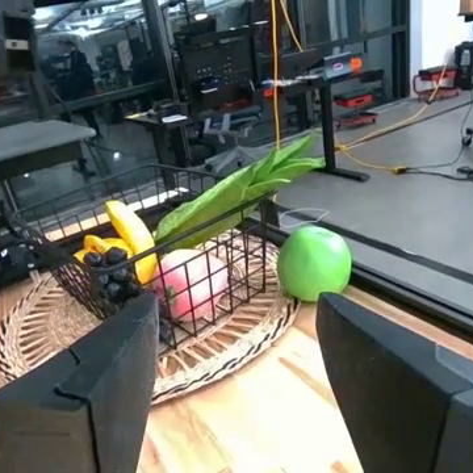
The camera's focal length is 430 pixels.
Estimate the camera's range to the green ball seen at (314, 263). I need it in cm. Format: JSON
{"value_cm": 44.5}

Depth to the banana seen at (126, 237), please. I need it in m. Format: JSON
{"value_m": 0.542}

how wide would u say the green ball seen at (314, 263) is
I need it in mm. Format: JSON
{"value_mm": 77}

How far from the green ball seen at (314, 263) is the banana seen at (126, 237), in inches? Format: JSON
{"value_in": 9.3}

